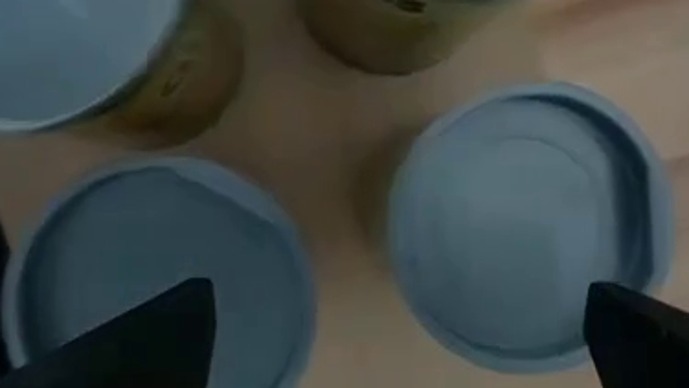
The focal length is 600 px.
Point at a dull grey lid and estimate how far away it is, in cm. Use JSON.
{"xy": [530, 195], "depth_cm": 13.8}
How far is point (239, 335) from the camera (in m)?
0.14
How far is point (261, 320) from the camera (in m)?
0.14
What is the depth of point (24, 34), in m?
0.11
